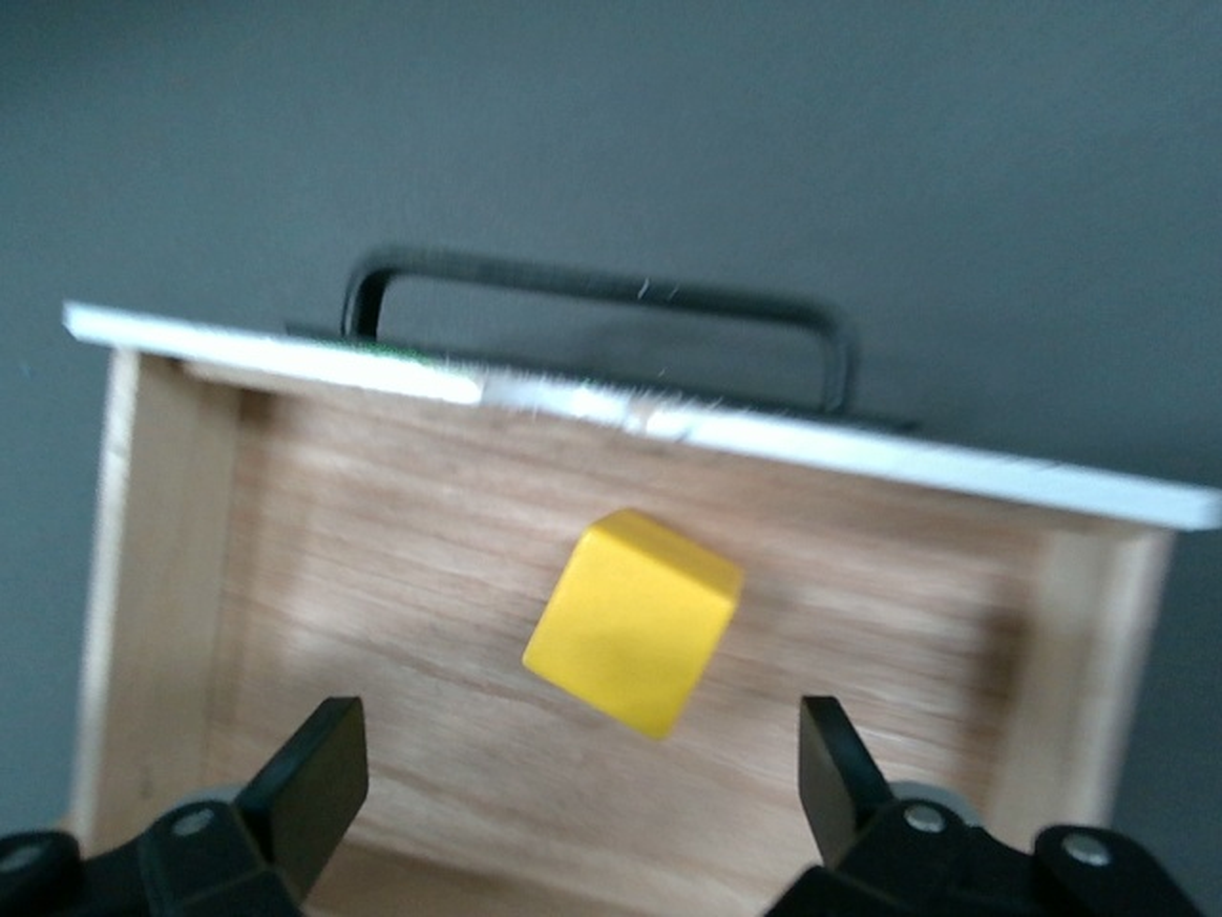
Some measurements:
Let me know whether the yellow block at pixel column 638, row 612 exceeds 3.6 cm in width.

yep

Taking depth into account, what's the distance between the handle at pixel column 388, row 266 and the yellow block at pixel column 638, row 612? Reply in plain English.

Straight line: 14 cm.

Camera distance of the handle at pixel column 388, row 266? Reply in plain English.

Looks like 24 cm.

